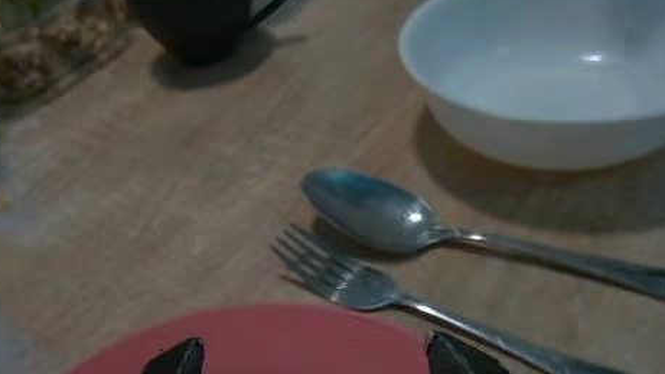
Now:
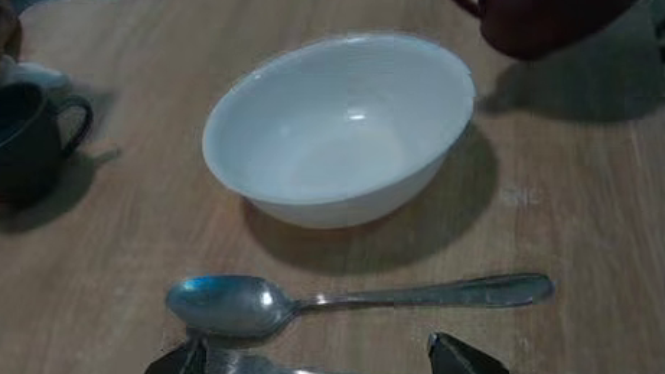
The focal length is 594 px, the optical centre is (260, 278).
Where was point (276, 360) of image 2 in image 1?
[401, 284]
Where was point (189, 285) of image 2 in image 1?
[334, 175]
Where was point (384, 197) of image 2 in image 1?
[602, 138]
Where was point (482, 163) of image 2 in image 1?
out of view
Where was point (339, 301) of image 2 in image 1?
[498, 245]
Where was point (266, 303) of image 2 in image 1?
[411, 220]
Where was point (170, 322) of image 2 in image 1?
[300, 209]
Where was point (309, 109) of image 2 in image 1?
[534, 35]
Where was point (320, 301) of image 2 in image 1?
[475, 238]
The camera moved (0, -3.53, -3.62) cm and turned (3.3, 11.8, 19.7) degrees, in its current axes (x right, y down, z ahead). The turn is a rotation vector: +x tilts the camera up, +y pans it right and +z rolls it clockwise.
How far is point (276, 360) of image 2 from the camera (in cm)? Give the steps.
Same point in image 1: (401, 284)
Lens distortion: small
Corrected for the turn = (401, 284) rotated by (-3.3, -11.8, -19.7) degrees = (278, 291)
Shift in y = 291 − 360 = -69 px
Pixels from centre = 291 − 278 = 13 px
Depth = (focal length × move down − pixels from centre × move ahead) / shift = (594 × (-3.53) − 13 × (-3.62)) / (-69) = (-2096.82 − (-47.06)) / (-69) = -2049.76 / (-69) = 29.7 cm
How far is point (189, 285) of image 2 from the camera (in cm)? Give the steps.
Same point in image 1: (334, 175)
Lens distortion: small
Corrected for the turn = (334, 175) rotated by (-3.3, -11.8, -19.7) degrees = (180, 211)
Shift in y = 211 − 285 = -74 px
Pixels from centre = 211 − 278 = -67 px
Depth = (focal length × move down − pixels from centre × move ahead) / shift = (594 × (-3.53) − (-67) × (-3.62)) / (-74) = (-2096.82 − 242.54) / (-74) = -2339.36 / (-74) = 31.6 cm
